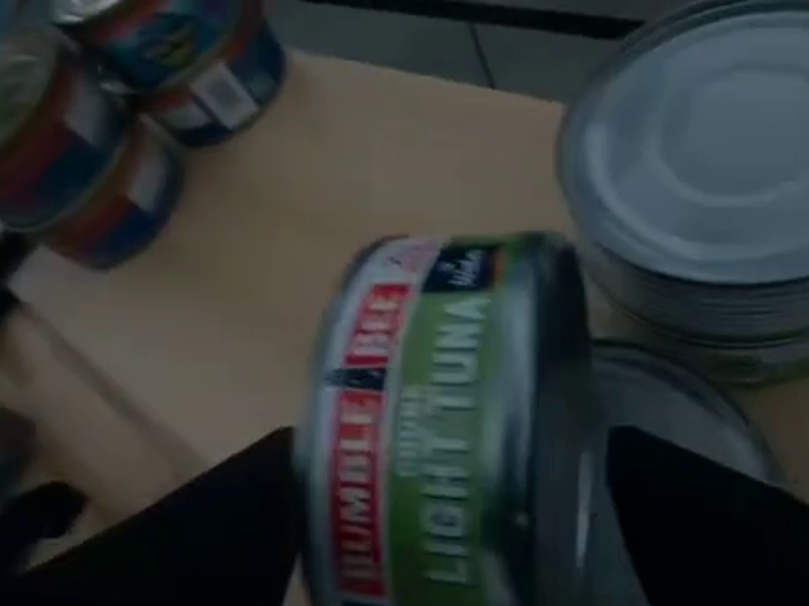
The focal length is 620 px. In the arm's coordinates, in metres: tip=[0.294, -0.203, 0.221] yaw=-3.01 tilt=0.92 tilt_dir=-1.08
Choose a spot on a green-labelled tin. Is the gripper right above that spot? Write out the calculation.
Green-labelled tin: pixel (439, 454)
Going straight down, the gripper lands at: (463, 447)
Error right in the image ≈ 0.004 m
Error up in the image ≈ -0.009 m
Image right, in the arm's axes = (cos(yaw), sin(yaw)) = (cos(-3.01), sin(-3.01)) = (-0.991, -0.131)
Image up, in the arm's axes = (-sin(yaw), cos(yaw)) = (0.131, -0.991)
Move = error right × image right + error up × image up = 0.004 × (-0.991, -0.131) + (-0.009) × (0.131, -0.991) = (-0.005, 0.008) m
New position = tip + move = (0.294, -0.203) + (-0.005, 0.008) = (0.289, -0.195) m
Length of the move = √((-0.005)² + 0.008²) = 0.009 m
Lined up (within 0.02 m)? 0.009 < 0.02, so yes
